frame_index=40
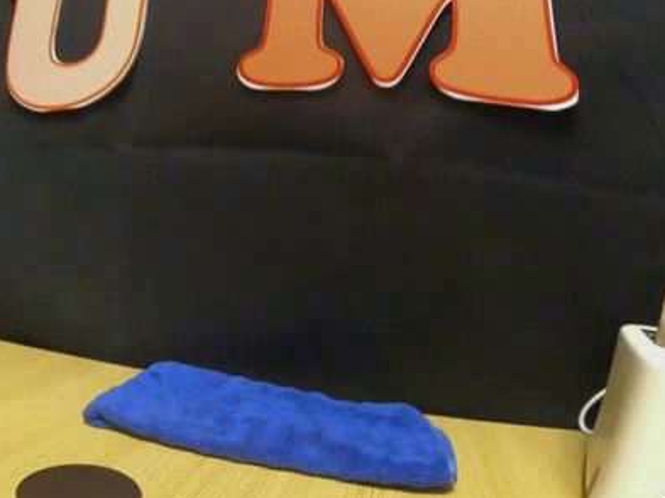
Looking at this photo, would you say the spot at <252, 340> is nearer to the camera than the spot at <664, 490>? No.
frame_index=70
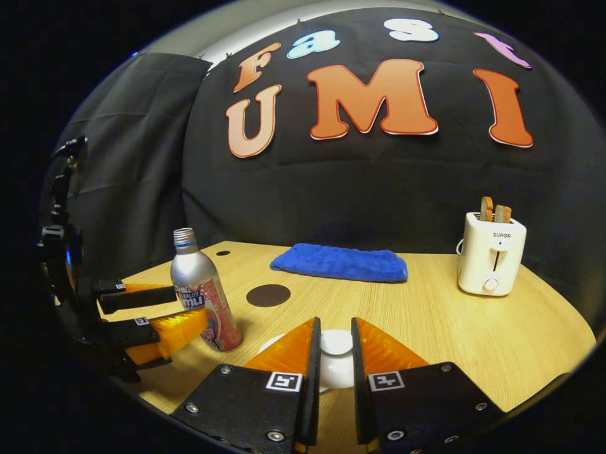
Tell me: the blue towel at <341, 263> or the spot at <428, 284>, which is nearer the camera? The spot at <428, 284>.
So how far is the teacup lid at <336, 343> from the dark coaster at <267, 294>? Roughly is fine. 33 centimeters.
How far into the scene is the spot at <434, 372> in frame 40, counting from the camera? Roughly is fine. 59 centimeters.
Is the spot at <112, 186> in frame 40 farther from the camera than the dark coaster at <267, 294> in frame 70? Yes.
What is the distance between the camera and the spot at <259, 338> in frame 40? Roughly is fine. 63 centimeters.
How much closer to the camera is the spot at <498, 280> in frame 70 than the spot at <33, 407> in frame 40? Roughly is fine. 27 centimeters.
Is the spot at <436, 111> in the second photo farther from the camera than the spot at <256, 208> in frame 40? No.
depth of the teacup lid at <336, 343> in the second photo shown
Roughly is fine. 11 centimeters.
